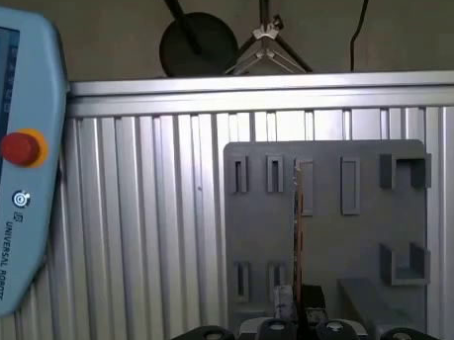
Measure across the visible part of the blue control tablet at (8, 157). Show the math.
Physical span ≈ 28.9 cm
Opposite edges: (8, 8), (8, 313)
Apparent span = 313 - 8 = 305 px
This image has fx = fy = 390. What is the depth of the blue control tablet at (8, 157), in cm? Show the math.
Depth = focal length · physical span / apparent span = 390 · 28.9 / 305 = 37.0 cm
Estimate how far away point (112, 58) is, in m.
1.246
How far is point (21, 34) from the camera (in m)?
0.353
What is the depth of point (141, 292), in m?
0.413
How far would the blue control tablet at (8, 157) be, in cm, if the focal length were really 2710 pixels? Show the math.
Depth = focal length · physical span / apparent span = 2710 · 28.9 / 305 = 256.8 cm
